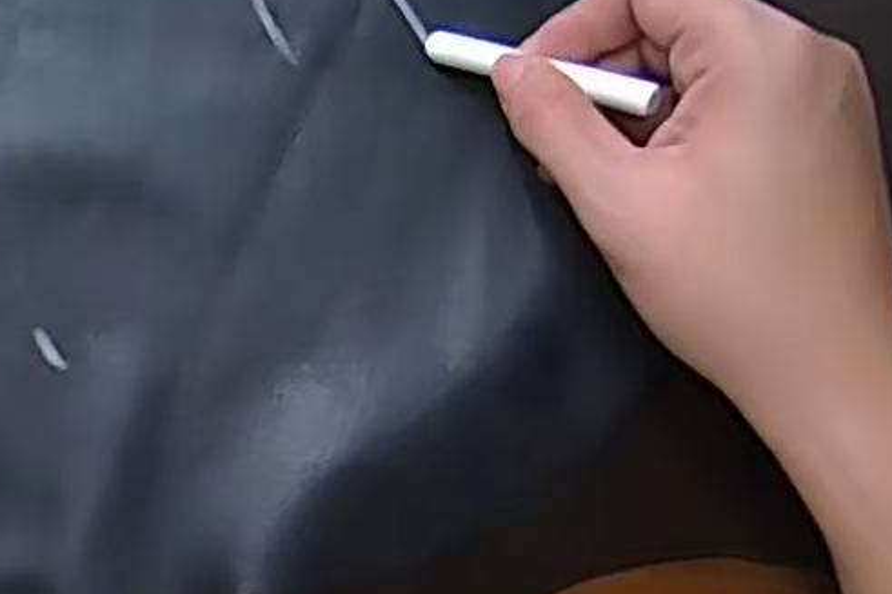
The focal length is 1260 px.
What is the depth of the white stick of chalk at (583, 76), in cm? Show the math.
Opposite edges: (424, 43), (662, 104)
True span ~ 6.8 cm
Span in pixels = sqrt((662 - 424)**2 + (104 - 43)**2) = 246 px
Depth = focal length * true span / span in pixels = 1260 * 6.8 / 246 = 34.8 cm
